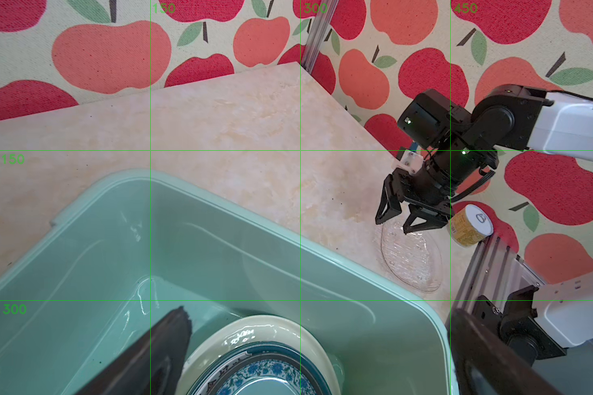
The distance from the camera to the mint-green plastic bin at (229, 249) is 0.292 m.
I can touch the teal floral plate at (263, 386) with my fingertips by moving 0.061 m left, 0.251 m down and 0.103 m forward.
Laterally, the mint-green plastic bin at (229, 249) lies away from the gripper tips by 0.096 m left.
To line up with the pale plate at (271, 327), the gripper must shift left.
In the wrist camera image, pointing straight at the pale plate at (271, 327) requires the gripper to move down.
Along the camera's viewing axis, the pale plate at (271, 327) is 0.348 m out.
